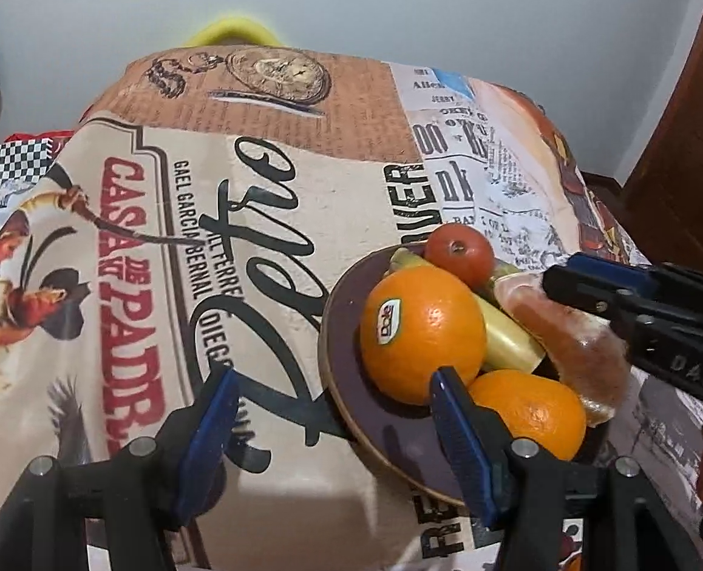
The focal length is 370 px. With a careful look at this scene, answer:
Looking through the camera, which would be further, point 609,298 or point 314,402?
point 314,402

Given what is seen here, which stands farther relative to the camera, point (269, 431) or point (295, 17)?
point (295, 17)

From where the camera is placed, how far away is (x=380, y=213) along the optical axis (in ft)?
1.030

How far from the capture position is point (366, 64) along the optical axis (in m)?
0.469

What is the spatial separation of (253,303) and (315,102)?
273mm

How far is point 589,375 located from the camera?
0.552 feet

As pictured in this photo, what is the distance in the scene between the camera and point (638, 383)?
231mm

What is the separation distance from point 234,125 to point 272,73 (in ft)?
0.388

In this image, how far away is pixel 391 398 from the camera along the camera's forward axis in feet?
0.567

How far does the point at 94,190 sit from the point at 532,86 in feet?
5.263

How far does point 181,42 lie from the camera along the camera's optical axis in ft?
2.924

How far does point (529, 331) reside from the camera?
0.199 meters

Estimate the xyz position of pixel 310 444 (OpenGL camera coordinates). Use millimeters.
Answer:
(-19, -77, -170)

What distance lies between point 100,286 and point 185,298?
0.056m

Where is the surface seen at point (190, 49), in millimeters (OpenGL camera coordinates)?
(-197, 294, -365)

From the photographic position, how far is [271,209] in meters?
0.288

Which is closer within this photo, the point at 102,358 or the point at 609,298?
the point at 609,298

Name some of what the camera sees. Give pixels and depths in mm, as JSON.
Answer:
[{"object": "red tomato-like fruit", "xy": [459, 251], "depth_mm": 234}, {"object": "tablecloth", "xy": [140, 312], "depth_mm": 203}, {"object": "dark round plate", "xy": [353, 415], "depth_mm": 164}, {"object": "peeled pinkish grapefruit wedge", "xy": [571, 348], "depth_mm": 181}, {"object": "banana", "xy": [507, 339], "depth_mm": 197}]
